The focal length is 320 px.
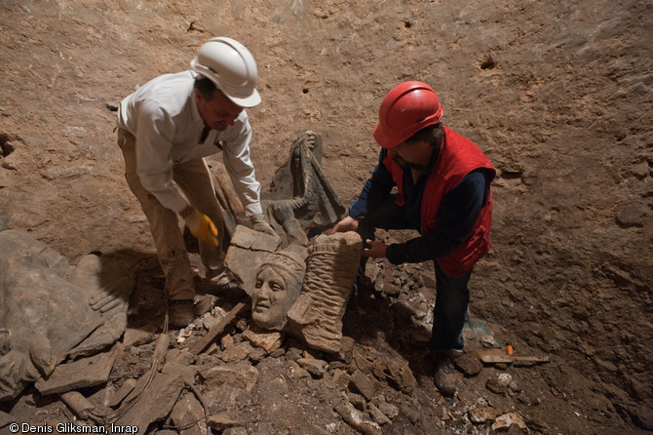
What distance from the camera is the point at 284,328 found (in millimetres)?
2551

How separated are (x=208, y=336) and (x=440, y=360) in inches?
74.4

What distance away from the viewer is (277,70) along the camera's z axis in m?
4.59

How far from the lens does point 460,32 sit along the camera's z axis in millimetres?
3811

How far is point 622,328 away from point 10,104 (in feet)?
19.1

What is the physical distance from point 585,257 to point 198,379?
10.5 ft

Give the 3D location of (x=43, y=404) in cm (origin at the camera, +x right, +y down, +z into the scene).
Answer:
(-179, 118, 204)

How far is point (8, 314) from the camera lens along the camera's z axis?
2.15 metres

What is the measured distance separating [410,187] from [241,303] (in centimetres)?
170

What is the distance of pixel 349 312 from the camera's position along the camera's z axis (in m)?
2.93

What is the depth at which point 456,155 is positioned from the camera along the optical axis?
1981 millimetres

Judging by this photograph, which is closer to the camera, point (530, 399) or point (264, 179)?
point (530, 399)

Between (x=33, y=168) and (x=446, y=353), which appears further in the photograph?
(x=33, y=168)

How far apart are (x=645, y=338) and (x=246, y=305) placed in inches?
122

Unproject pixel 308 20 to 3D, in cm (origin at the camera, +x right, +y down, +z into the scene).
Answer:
(-26, -285, 471)

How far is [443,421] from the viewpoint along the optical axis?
2.34 meters

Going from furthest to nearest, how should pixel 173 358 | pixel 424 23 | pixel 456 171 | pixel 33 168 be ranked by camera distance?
pixel 424 23 > pixel 33 168 > pixel 173 358 > pixel 456 171

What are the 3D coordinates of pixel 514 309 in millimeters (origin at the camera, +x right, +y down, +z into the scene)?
(1735, 852, 2996)

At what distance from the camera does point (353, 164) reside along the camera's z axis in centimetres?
408

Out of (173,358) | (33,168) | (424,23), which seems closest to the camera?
(173,358)

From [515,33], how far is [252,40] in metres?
3.31

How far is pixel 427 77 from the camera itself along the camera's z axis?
3900mm

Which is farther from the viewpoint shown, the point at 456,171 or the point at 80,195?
the point at 80,195
